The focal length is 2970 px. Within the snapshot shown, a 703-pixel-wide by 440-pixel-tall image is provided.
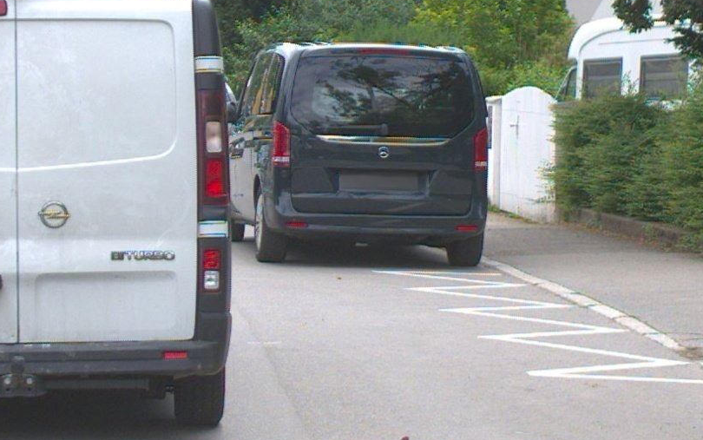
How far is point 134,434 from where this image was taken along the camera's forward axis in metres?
13.0

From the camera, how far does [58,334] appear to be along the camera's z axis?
1218cm

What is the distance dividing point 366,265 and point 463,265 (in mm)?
871

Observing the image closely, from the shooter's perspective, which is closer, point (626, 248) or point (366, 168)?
point (366, 168)

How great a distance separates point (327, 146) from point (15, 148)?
11967 mm

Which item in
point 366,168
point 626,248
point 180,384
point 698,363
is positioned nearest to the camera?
point 180,384

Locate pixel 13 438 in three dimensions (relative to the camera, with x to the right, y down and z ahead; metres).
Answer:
(-1.45, 0.93, 12.75)

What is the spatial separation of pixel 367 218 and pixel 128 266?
12.1m

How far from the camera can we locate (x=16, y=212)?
1212cm

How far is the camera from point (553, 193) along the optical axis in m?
34.1

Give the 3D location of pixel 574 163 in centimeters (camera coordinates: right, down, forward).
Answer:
(240, -60, 3227)

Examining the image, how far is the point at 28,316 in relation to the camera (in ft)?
39.8

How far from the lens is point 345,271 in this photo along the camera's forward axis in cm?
2381

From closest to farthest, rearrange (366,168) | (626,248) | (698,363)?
(698,363) → (366,168) → (626,248)

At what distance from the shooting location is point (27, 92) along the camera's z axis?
12129 millimetres

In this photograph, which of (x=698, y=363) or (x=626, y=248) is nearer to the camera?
(x=698, y=363)

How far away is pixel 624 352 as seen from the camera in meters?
18.0

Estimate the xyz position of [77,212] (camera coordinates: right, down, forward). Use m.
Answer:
(-1.12, -0.03, 12.14)

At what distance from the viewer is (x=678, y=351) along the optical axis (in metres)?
17.9

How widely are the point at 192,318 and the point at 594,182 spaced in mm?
18975

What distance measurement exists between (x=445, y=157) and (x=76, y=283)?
1227 cm

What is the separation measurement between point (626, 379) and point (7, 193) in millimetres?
5223
